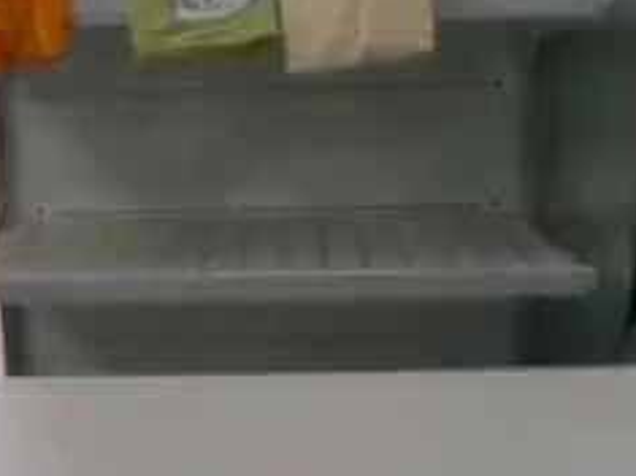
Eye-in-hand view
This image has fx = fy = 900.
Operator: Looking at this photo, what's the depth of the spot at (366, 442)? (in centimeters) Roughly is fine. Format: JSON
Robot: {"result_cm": 57}
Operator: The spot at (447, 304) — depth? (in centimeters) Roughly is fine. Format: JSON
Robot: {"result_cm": 158}
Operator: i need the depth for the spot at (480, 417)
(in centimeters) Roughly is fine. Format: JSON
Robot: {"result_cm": 60}
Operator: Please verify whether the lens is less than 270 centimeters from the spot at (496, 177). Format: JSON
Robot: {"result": true}
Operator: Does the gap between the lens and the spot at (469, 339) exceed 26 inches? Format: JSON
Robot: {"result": true}
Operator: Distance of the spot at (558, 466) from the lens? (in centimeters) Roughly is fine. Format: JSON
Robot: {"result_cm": 54}
